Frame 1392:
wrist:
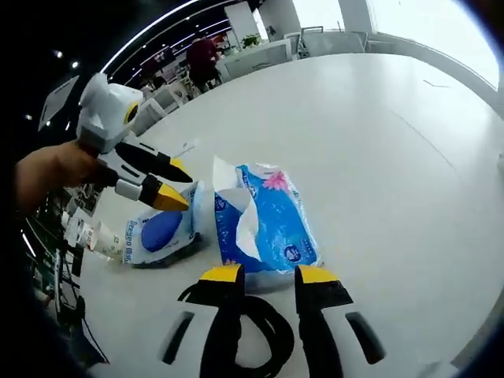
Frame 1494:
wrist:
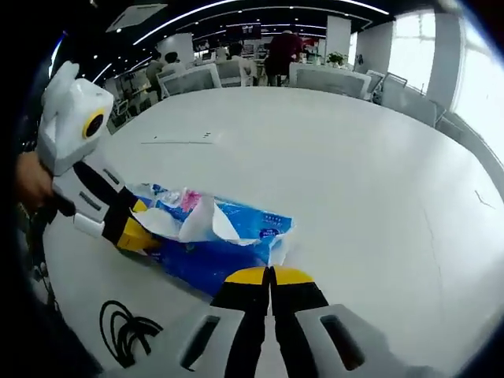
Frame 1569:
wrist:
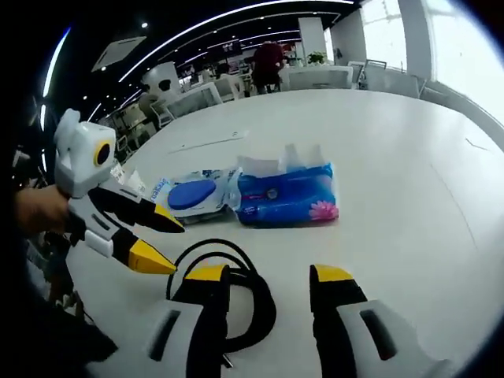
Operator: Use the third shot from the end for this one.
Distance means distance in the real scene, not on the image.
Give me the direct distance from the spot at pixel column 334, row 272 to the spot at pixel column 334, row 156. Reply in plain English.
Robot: Somewhere around 6.7 inches.
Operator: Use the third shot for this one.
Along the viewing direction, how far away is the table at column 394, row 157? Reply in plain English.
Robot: That's 10.9 inches.
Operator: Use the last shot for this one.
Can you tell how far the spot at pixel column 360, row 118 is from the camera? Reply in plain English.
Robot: Somewhere near 17.1 inches.
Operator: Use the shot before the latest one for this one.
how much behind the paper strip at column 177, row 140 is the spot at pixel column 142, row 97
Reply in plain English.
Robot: The gap is 96.3 inches.
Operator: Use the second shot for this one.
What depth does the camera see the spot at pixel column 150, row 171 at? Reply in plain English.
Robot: Depth: 12.5 inches.
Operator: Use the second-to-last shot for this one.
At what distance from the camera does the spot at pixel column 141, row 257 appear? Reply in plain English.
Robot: I'd say 7.3 inches.
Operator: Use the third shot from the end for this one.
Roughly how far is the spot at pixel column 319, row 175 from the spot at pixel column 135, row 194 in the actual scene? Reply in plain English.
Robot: Around 9.3 inches.
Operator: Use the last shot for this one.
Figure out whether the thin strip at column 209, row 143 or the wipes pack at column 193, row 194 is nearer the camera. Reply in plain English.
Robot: I'd say the wipes pack.
